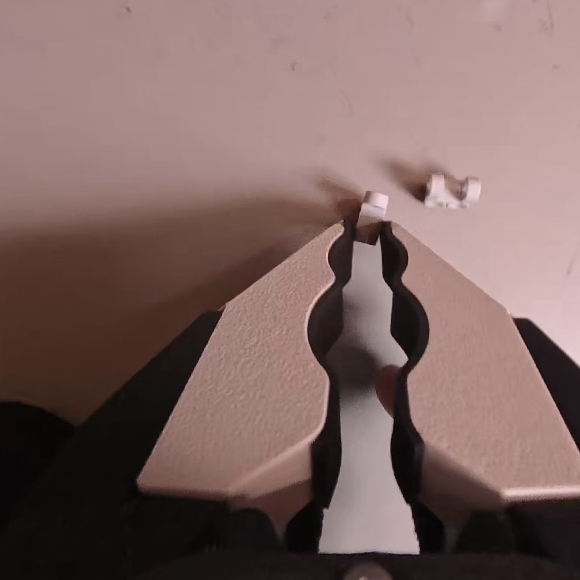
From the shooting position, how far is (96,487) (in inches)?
2.80

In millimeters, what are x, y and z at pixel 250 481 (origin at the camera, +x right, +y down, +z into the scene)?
(-4, 26, 68)

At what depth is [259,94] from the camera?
163 mm

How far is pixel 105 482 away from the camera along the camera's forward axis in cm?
7.1

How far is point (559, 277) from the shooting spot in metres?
0.151

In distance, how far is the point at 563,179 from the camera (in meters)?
0.151

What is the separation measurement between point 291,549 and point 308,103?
150 millimetres

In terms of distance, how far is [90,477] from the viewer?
72 millimetres

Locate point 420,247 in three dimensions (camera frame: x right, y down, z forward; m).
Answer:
(0.034, -0.011, 0.113)

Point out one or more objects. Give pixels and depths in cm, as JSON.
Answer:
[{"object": "small grey connector", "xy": [373, 208], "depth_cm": 14.5}]

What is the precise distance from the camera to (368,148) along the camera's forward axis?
0.159 meters

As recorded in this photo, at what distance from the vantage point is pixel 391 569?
0.170 ft
